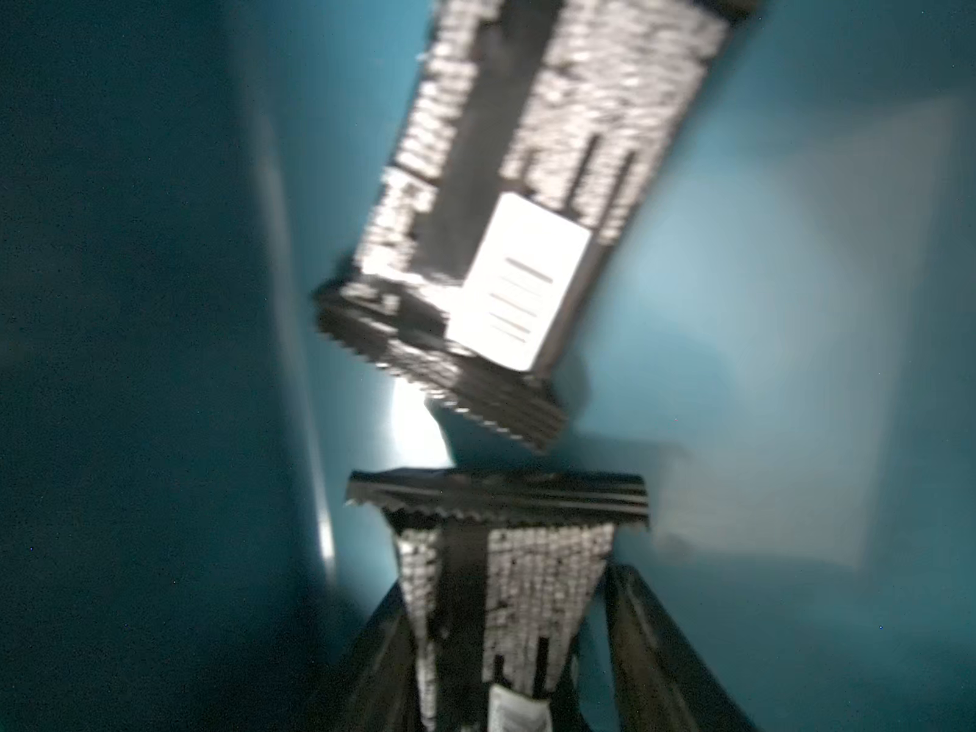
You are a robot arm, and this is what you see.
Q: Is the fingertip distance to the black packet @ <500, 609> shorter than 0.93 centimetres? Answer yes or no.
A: No.
